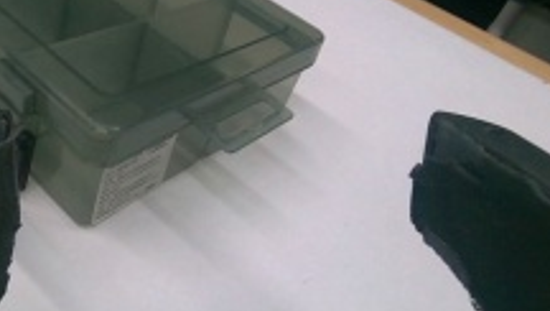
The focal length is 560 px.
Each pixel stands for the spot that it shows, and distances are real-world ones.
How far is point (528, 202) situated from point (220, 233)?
139 millimetres

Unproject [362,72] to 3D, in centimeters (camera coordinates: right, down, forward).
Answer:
(5.0, -5.0, 34.1)

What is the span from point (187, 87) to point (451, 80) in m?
0.24

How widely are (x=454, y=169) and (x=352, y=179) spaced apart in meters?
0.17

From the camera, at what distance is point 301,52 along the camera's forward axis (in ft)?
0.78

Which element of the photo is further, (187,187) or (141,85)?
(187,187)

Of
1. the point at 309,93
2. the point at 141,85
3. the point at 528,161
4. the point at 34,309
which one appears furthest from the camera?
the point at 309,93

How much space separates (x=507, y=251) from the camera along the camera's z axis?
8.4 centimetres

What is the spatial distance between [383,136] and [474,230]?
0.21 metres

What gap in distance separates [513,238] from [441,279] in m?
0.16

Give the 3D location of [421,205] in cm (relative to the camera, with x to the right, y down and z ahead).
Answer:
(2.4, 0.8, 10.2)

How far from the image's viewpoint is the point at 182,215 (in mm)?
206

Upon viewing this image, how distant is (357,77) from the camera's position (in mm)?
336

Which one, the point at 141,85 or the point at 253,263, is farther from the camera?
the point at 253,263

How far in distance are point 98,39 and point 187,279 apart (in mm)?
93

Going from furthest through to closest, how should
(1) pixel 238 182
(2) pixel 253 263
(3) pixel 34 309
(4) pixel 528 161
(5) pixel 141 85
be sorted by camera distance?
(1) pixel 238 182 → (2) pixel 253 263 → (5) pixel 141 85 → (3) pixel 34 309 → (4) pixel 528 161

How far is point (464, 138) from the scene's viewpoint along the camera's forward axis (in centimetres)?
9.1

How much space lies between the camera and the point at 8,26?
0.18m

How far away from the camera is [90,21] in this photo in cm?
23.3

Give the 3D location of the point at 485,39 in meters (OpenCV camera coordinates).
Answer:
(0.176, -0.101, 0.507)

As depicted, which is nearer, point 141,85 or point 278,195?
point 141,85

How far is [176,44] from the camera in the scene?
205mm

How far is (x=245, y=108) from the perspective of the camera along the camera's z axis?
20.9 cm
